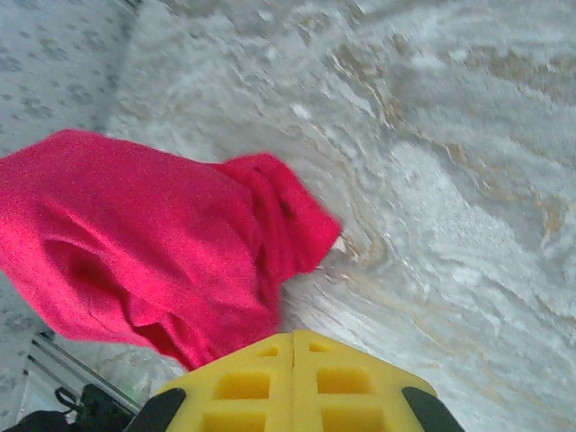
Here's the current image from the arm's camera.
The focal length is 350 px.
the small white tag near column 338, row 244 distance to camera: 39 centimetres
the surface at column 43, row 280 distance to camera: 23 centimetres
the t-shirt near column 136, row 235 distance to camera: 25 centimetres
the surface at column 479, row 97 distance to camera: 34 centimetres
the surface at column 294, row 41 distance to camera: 47 centimetres
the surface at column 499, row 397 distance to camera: 29 centimetres
